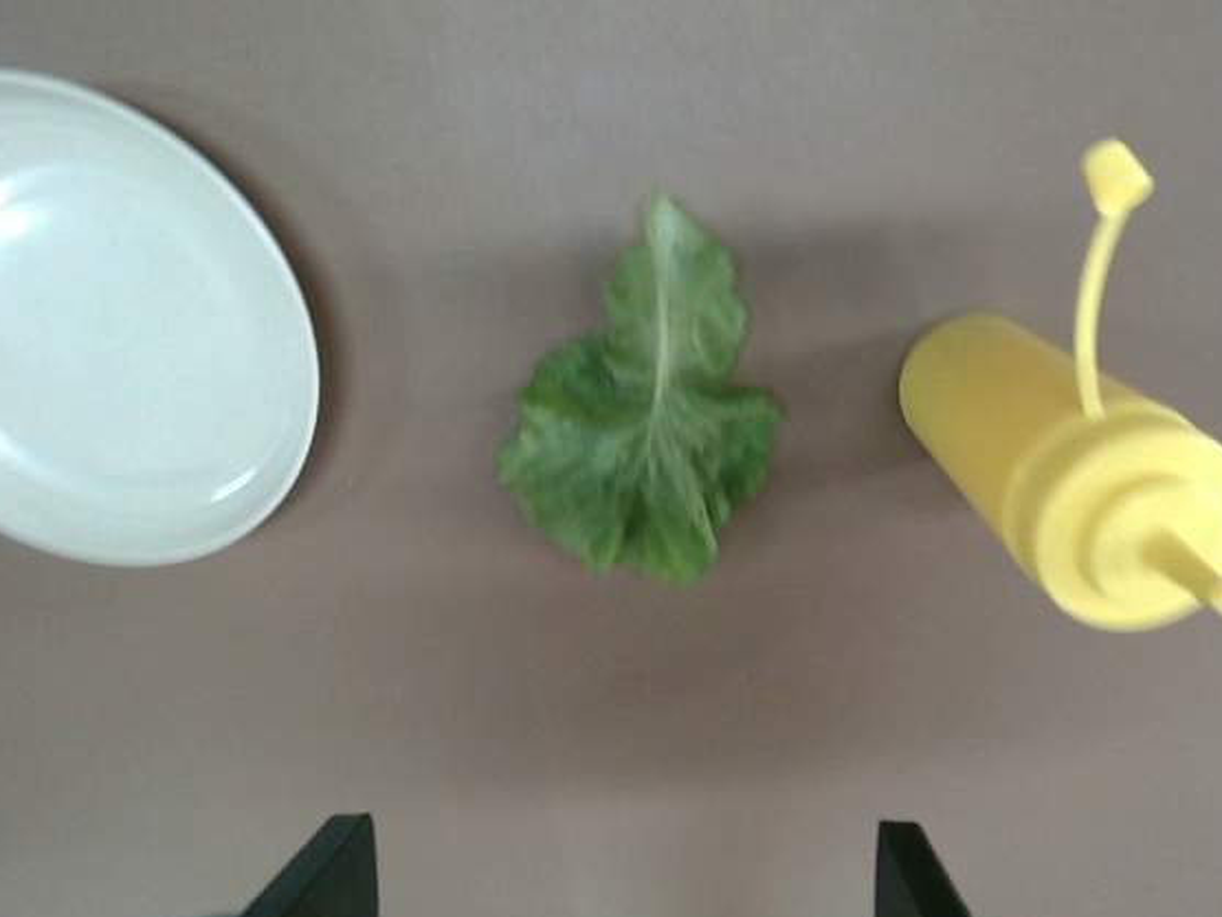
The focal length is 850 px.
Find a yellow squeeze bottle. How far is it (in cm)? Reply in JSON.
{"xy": [1082, 484], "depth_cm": 23.2}
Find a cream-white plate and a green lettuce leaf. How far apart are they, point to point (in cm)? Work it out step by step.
Cream-white plate: at (115, 330), depth ≈ 36.4 cm
Green lettuce leaf: at (642, 443), depth ≈ 37.6 cm
Gap in the image plane ≈ 23.2 cm
Depth gap = 37.6 - 36.4 = 1.2 cm
Total distance = √(gap in the image plane² + depth gap²) = √(23.2² + 1.2²) = 23.2 cm
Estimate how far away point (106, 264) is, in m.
0.352
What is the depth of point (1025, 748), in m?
0.475
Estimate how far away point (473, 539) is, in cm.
41.5
